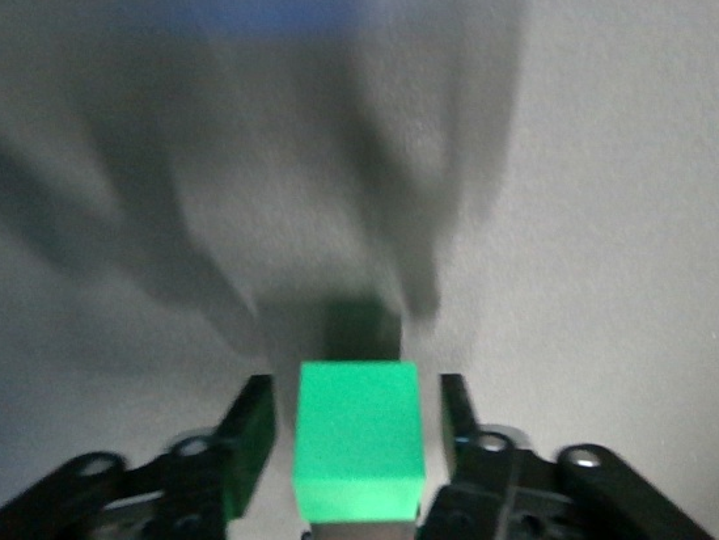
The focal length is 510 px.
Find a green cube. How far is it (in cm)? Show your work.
Position in the image: (360, 468)
Endpoints: (296, 442), (422, 442)
Size in pixels = 422 - 296 = 126 px
True size ≈ 3.0 cm
Distance from the camera = focal length × true size / size in pixels = 510 × 3.0 / 126 = 12.1 cm
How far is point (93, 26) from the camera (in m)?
0.10
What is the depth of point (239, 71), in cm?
10.7
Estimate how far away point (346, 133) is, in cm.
11.8
